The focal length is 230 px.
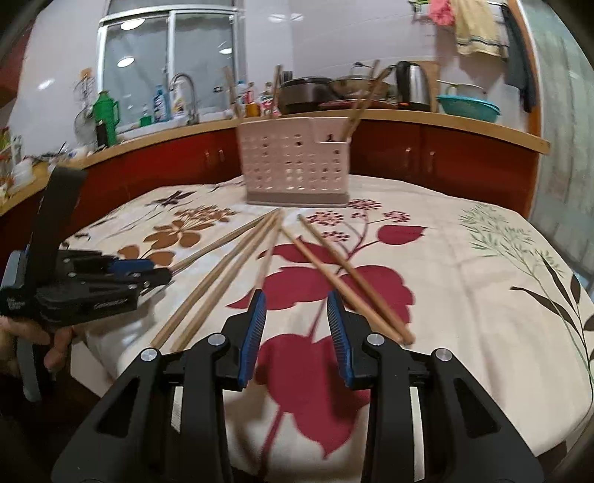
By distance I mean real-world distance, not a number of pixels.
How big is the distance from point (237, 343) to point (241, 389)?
1.8cm

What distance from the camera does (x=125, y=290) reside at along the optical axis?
125 millimetres

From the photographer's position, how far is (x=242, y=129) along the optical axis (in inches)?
13.36

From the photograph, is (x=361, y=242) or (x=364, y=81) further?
(x=364, y=81)

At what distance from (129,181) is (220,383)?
94.6cm

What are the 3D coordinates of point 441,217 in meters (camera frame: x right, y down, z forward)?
(0.232, -0.035, 0.316)

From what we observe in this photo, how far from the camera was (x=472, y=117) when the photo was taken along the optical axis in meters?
0.603

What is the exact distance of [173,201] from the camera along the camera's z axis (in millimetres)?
471

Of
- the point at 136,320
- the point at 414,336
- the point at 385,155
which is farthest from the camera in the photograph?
the point at 385,155

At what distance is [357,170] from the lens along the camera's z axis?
82.2cm

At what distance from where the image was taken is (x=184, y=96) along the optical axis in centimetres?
117.1

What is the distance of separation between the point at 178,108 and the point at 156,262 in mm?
1420

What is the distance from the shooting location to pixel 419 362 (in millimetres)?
68

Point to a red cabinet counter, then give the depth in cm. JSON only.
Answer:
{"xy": [445, 123], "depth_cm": 48.7}

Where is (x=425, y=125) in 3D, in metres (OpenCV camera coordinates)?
(0.384, -0.342, 0.547)

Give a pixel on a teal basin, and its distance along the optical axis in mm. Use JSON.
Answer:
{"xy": [467, 104], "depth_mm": 573}

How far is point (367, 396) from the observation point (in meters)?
0.107

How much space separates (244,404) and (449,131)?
0.733 m

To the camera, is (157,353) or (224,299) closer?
(157,353)
